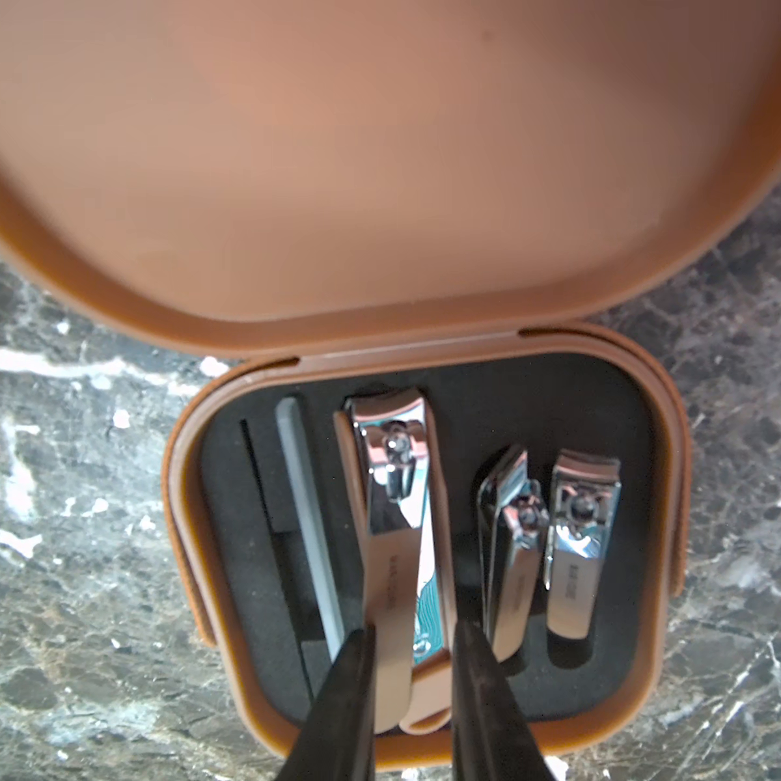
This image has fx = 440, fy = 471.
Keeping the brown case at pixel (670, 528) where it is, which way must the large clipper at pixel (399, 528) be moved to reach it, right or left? Right
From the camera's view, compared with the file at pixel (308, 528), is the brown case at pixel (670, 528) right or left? Right
